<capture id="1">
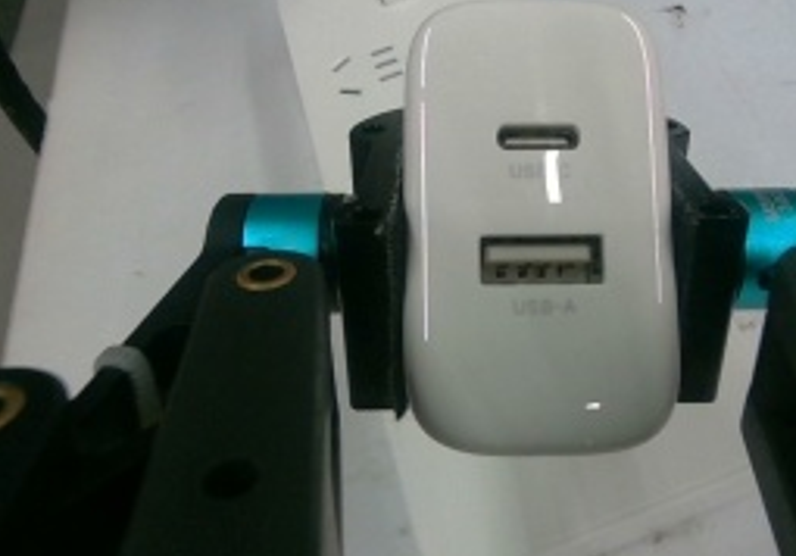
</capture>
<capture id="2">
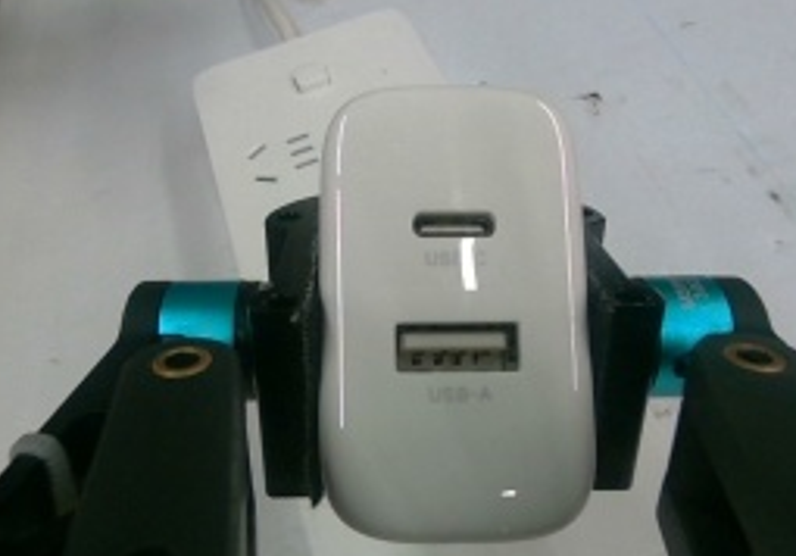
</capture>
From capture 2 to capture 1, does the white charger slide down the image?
no
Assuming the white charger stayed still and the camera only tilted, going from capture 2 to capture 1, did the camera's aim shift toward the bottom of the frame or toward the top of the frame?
toward the bottom of the frame
